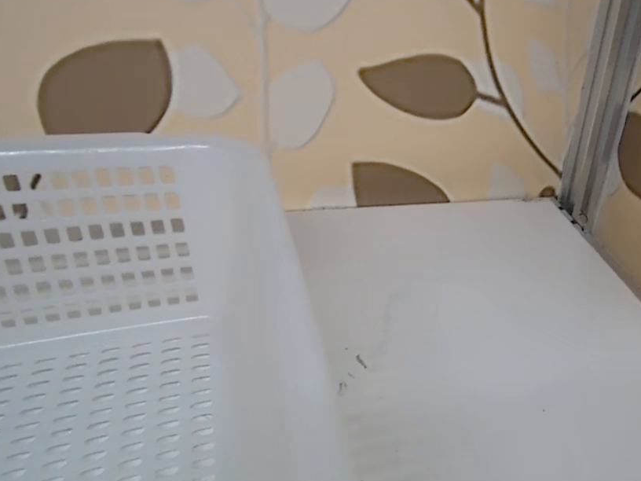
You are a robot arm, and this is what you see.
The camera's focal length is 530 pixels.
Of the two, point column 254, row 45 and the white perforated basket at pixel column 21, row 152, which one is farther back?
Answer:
point column 254, row 45
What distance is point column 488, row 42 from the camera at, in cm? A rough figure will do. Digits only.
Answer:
48
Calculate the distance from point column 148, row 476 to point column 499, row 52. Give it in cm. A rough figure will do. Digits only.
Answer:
42
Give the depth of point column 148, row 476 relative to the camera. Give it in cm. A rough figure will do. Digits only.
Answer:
27
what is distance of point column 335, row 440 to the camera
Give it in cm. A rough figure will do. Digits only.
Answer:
15
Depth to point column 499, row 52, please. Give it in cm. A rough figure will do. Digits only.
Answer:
48
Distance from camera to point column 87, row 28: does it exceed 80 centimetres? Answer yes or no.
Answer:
no
